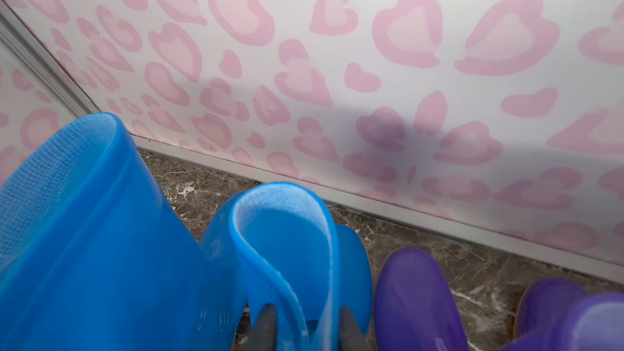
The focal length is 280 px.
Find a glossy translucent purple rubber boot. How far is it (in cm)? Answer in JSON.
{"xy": [551, 297], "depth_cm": 28.0}
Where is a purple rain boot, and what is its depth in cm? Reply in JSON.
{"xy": [420, 339], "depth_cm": 26.0}
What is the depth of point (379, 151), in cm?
34.9
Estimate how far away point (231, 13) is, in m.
0.279
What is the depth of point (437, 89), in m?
0.260
